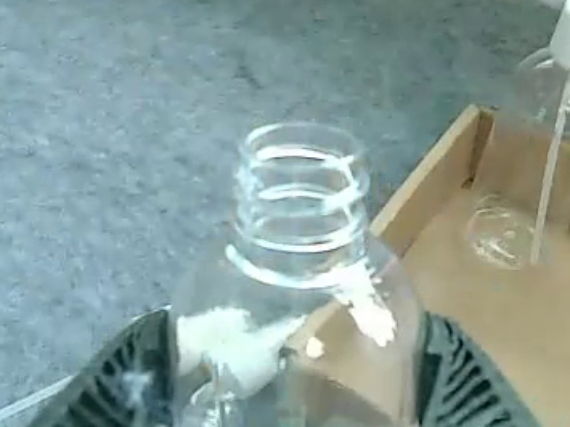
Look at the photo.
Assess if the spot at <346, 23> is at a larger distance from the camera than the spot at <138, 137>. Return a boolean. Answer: true
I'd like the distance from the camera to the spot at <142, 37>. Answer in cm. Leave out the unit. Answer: 40.1
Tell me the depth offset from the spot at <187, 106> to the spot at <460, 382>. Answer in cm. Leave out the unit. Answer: -25.6
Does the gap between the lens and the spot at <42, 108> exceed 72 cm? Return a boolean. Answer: false
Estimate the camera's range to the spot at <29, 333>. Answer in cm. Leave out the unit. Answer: 26.9
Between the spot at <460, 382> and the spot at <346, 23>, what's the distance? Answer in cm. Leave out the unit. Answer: 34.6
